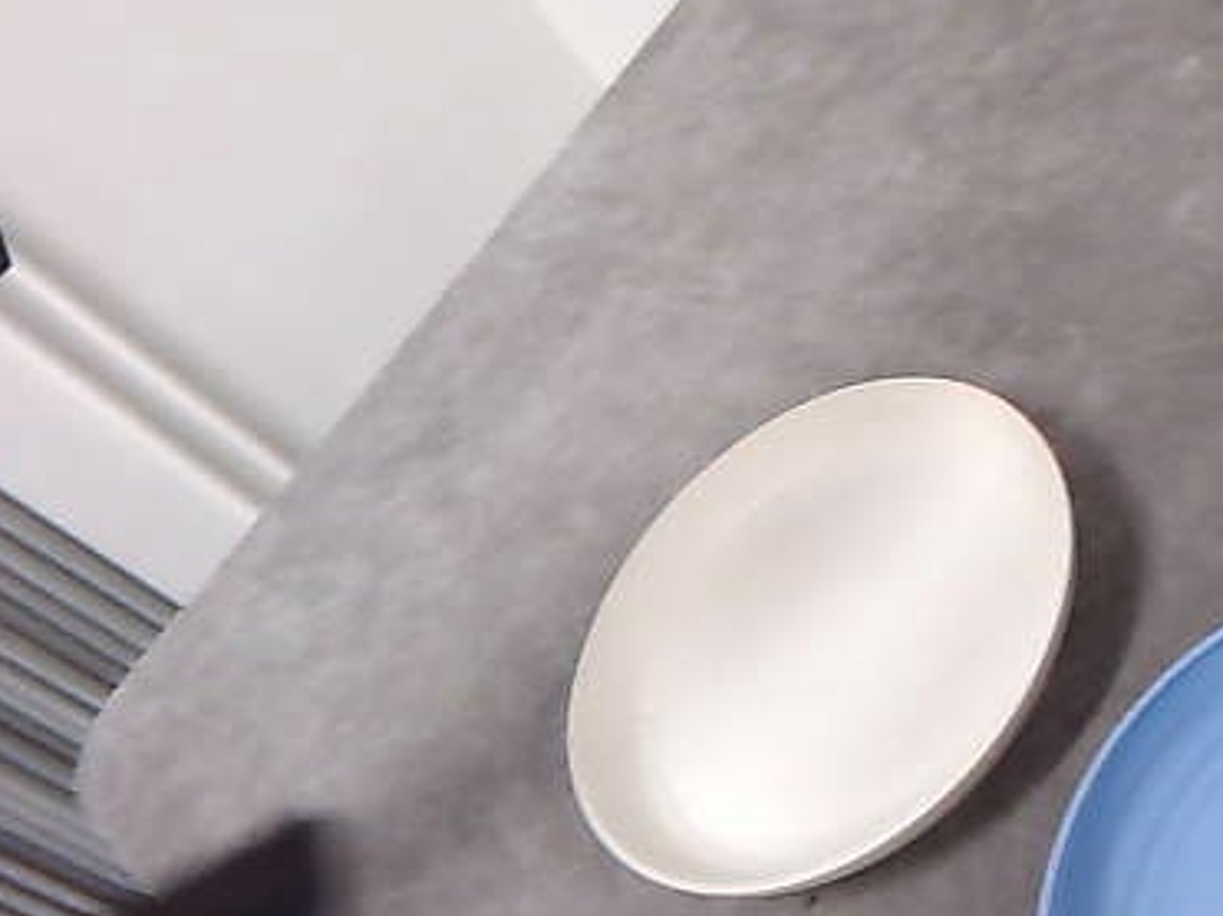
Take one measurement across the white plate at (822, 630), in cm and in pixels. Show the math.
Actual size ≈ 19.4 cm
Edge pixels: (628, 866), (1023, 414)
Size in pixels = √((1023 - 628)² + (866 - 414)²) = 600 px
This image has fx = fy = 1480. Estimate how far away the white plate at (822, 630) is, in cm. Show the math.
Depth = focal length × actual size / size in pixels = 1480 × 19.4 / 600 = 47.9 cm
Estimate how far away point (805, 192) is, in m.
0.691
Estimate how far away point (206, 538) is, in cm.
143.6
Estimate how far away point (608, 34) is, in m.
1.486
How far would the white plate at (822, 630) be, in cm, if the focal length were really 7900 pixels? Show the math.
Depth = focal length × actual size / size in pixels = 7900 × 19.4 / 600 = 255.4 cm
